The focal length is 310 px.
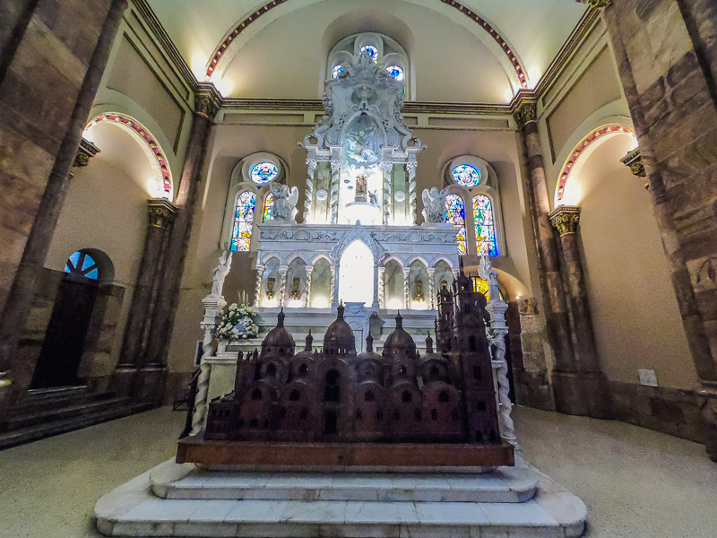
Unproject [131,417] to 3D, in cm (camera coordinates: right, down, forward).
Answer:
(-440, 287, 594)

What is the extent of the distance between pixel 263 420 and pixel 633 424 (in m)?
6.90

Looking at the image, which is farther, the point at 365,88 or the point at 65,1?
the point at 365,88

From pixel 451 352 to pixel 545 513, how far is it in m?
1.28

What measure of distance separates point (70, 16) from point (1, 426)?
18.6 feet

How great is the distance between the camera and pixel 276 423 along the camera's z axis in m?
2.55

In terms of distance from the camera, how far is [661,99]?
4262 millimetres

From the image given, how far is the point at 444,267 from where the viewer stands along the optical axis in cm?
720

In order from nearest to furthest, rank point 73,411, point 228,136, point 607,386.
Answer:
1. point 73,411
2. point 607,386
3. point 228,136

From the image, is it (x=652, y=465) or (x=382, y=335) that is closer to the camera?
(x=652, y=465)

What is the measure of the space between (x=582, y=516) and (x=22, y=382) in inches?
277

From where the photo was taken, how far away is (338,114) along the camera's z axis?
28.9 feet

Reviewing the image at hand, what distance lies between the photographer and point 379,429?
252 cm

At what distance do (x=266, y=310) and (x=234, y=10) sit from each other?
394 inches

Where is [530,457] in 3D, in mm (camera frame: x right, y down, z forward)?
(2079, 2285, 3713)

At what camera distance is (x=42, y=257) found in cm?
398

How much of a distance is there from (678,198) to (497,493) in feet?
14.3

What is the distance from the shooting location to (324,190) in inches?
330

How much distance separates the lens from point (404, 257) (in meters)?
7.16

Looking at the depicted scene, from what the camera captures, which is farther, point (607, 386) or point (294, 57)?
point (294, 57)

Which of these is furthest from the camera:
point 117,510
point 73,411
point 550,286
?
point 550,286

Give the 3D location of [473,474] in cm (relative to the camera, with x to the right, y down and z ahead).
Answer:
(97, 173, 259)

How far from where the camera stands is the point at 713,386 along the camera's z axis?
3598 mm
